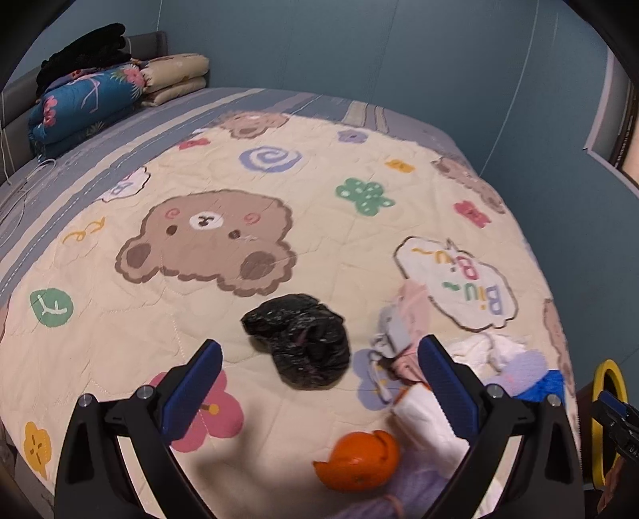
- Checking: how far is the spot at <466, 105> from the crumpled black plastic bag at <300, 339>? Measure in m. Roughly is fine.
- ~1.69 m
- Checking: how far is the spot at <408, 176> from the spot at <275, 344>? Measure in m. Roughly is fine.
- ~0.42 m
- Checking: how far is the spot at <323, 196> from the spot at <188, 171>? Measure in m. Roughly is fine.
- ~0.25 m
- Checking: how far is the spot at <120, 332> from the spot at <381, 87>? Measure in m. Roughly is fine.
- ~1.67 m
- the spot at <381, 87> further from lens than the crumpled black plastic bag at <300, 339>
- yes
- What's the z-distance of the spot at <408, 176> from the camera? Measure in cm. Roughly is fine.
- Looks like 44 cm.
